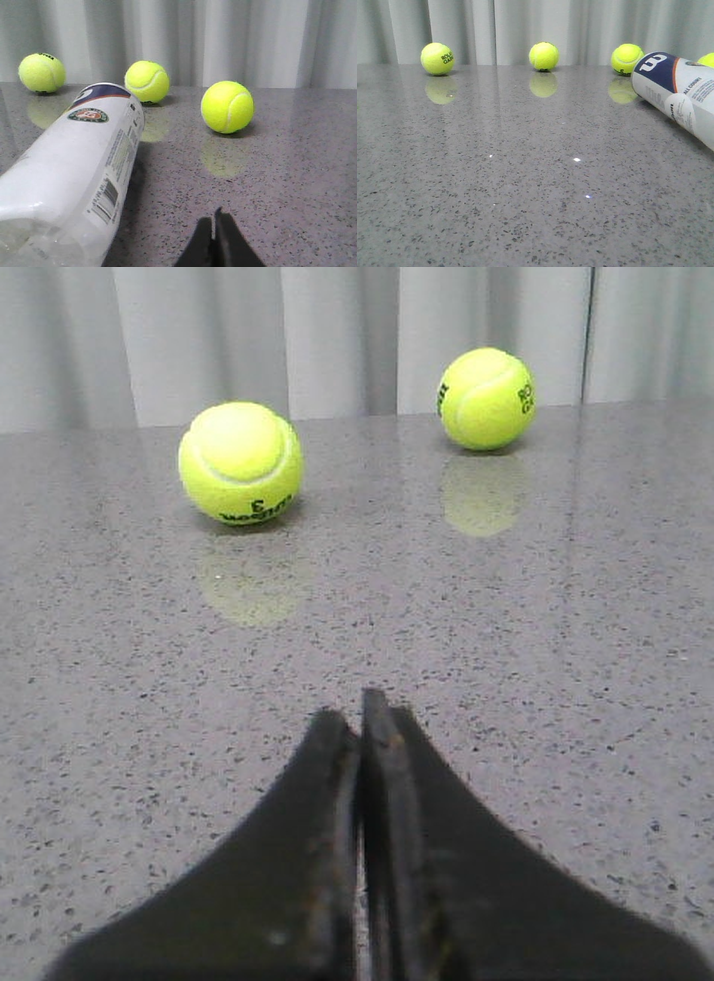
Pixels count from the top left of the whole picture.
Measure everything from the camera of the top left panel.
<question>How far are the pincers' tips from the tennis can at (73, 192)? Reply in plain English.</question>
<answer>The gap between the jaw tips and the tennis can at (73, 192) is about 3.8 inches.</answer>
